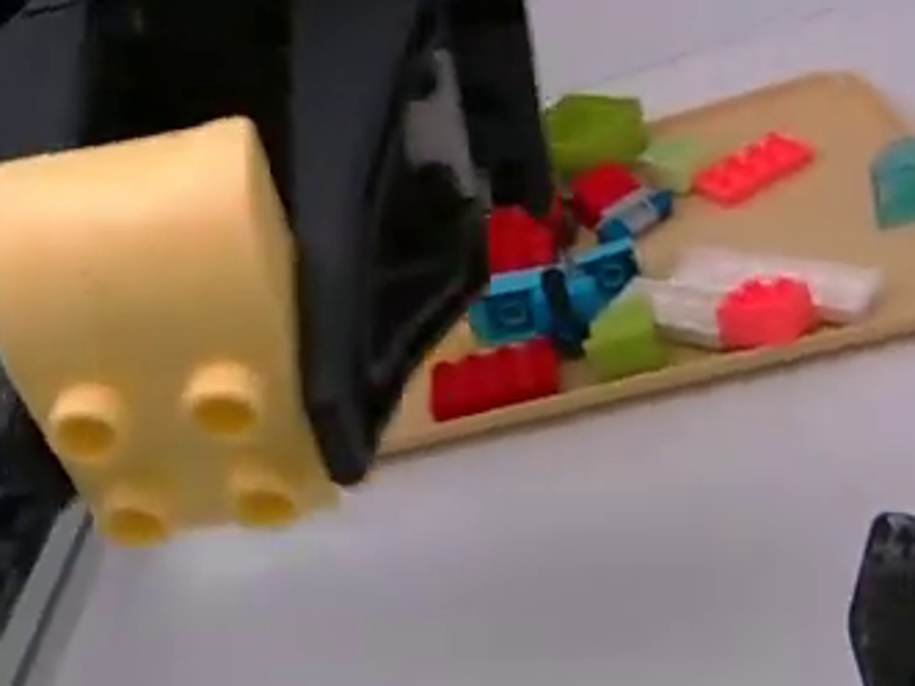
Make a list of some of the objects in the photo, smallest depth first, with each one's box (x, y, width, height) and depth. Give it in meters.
- red toy block: [717, 278, 102, 72], 0.495 m
- white toy block: [670, 248, 212, 77], 0.501 m
- green toy block: [584, 289, 86, 91], 0.505 m
- white toy block: [634, 278, 88, 72], 0.530 m
- blue toy block: [568, 237, 71, 83], 0.560 m
- blue toy block: [598, 190, 77, 52], 0.623 m
- red toy block: [695, 132, 121, 75], 0.632 m
- green toy block: [639, 135, 69, 61], 0.685 m

